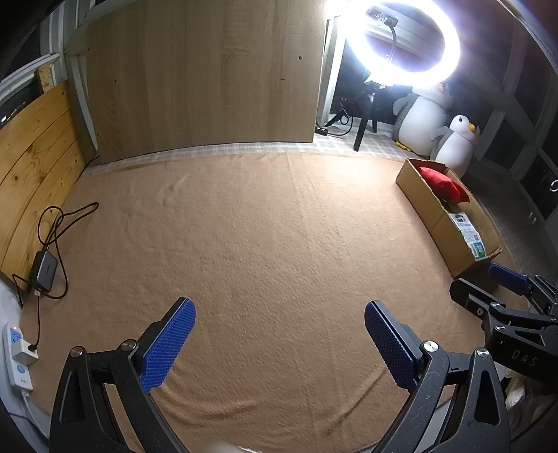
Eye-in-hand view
- does the camera sit more than 9.7 inches from pixel (292, 76)
A: Yes
B: No
- A
- What depth would a depth sensor at the camera report for pixel (250, 382)?
A: 3 inches
B: 5 inches
C: 7 inches
D: 12 inches
- C
- Estimate the true distance between pixel (250, 382) and pixel (338, 208).
A: 11 inches
B: 7 inches
C: 2 inches
D: 4 inches
- A
- Determine the distance from pixel (290, 84) to pixel (393, 368).
A: 13 inches
B: 19 inches
- B
- Check if pixel (415, 259) is closer to camera than pixel (393, 368).
A: No
B: Yes
- A
- depth from camera for pixel (338, 208)
A: 14 inches
B: 7 inches
C: 27 inches
D: 4 inches
- A
- Could you estimate how far pixel (156, 245) is from the camera?
A: 21 inches
B: 42 inches
C: 6 inches
D: 11 inches
- D
- Range to pixel (290, 84)?
A: 10 inches
B: 15 inches
- B
